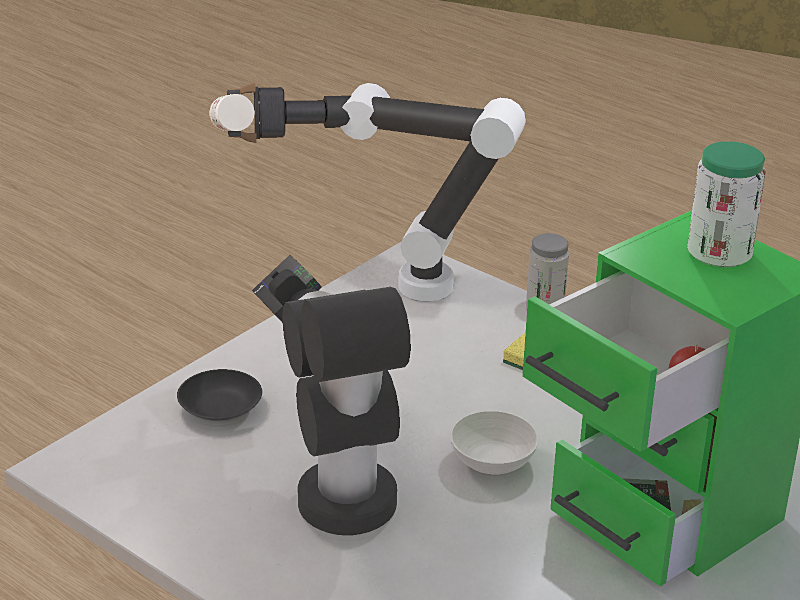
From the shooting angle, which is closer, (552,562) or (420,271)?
(552,562)

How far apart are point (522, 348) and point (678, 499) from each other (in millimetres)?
414

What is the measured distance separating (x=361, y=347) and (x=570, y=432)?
525mm

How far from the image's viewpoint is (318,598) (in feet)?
6.844

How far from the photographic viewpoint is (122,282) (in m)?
4.272

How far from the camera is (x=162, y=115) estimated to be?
5159 millimetres

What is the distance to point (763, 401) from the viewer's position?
80.65 inches

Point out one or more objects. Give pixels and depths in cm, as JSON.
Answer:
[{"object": "bottle", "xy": [232, 112], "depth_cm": 257.5}, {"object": "bowl", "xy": [219, 394], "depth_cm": 246.7}]

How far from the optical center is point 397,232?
4.531 meters

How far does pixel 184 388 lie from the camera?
8.042 ft

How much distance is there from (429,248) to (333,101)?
0.304 metres

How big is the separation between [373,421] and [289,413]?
0.342 m

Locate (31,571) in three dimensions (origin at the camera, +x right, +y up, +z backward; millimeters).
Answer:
(-768, -566, -3290)

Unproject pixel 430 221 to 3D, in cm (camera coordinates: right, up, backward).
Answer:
(5.1, 13.2, -265.2)

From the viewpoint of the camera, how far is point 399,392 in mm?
2487

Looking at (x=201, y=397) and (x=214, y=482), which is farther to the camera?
(x=201, y=397)

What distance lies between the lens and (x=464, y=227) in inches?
179.64
